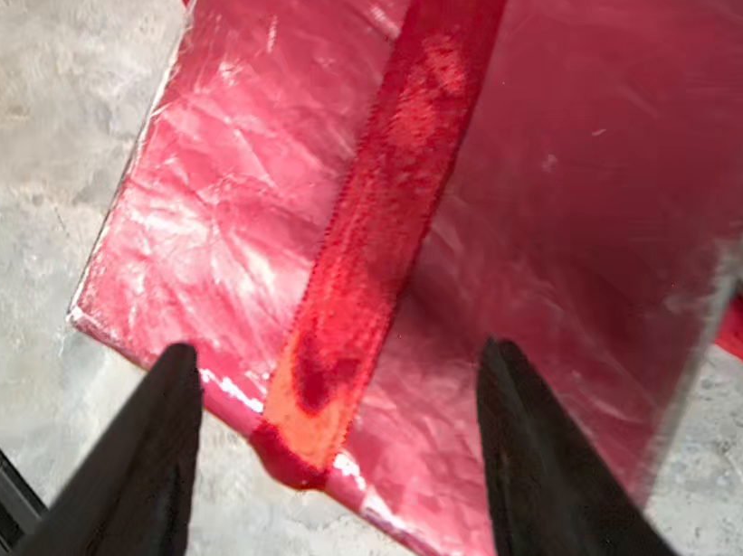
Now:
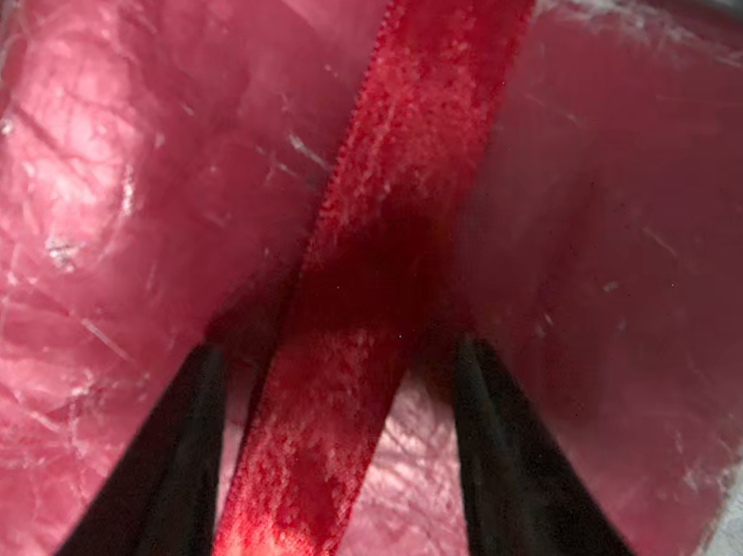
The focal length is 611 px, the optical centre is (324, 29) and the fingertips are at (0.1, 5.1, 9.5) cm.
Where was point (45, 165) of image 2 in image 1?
[222, 26]
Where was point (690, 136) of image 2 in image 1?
[650, 18]
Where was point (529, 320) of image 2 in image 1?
[538, 157]
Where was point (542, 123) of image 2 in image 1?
[542, 5]
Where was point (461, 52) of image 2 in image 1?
out of view
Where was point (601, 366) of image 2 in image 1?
[593, 197]
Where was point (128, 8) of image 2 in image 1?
out of view
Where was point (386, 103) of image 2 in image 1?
out of view
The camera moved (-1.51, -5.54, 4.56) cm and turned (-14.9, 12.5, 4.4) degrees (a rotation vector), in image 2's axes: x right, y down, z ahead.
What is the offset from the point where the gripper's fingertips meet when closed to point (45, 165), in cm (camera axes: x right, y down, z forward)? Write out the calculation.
Match in image 1: (222, 26)
Lens distortion: small
Without the rotation = (222, 26) rotated by (14.9, -12.5, -4.4) degrees = (64, -129)
Parallax in y = -129 - 165 = -294 px
Pixels from centre = -129 - 29 = -158 px
Depth = (focal length × move down - pixels from centre × move ahead) / parallax = (611 × (-5.54) - (-158) × 4.56) / (-294) = (-3384.94 - (-720.48)) / (-294) = -2664.46 / (-294) = 9.1 cm
Right of the camera = (x - centre x) × depth / focal length = (45 - 324) × 9.1 / 611 = -4.2 cm
Down from the camera = (y - centre y) × depth / focal length = (165 - 29) × 9.1 / 611 = 2.0 cm
From the fingertips = (right, down, depth) - fingertips = (-4.2, 2.0, 9.1) - (0.1, 5.1, 9.5) = (-4.3, -3.1, -0.4) cm
Would closing now pinch that exact spot? no
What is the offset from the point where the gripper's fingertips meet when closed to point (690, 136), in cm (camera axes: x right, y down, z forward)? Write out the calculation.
Match in image 1: (650, 18)
Lens distortion: small
Without the rotation = (650, 18) rotated by (14.9, -12.5, -4.4) degrees = (496, -157)
Parallax in y = -157 - 136 = -293 px
Pixels from centre = -157 - 29 = -186 px
Depth = (focal length × move down - pixels from centre × move ahead) / parallax = (611 × (-5.54) - (-186) × 4.56) / (-293) = (-3384.94 - (-848.16)) / (-293) = -2536.78 / (-293) = 8.7 cm
Right of the camera = (x - centre x) × depth / focal length = (690 - 324) × 8.7 / 611 = 5.2 cm
Down from the camera = (y - centre y) × depth / focal length = (136 - 29) × 8.7 / 611 = 1.5 cm
From the fingertips = (right, down, depth) - fingertips = (5.2, 1.5, 8.7) - (0.1, 5.1, 9.5) = (5.1, -3.6, -0.8) cm
Would closing now pinch that exact spot? no
